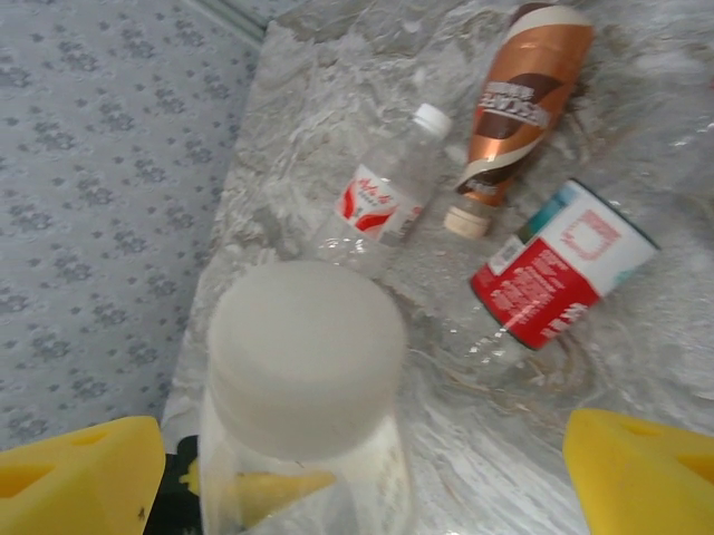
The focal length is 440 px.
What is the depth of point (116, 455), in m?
0.078
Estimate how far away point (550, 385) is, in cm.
29.1
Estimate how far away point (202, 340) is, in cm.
64.1
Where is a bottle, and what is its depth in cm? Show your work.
Position in the image: (393, 184)
Edge pixels: (355, 173), (419, 213)
Size in the image = √((419 - 355)² + (213 - 173)²) = 75 px
Actual size ≈ 6.6 cm
Distance from the camera = focal length · actual size / size in the image = 440 · 6.6 / 75 = 38.7 cm
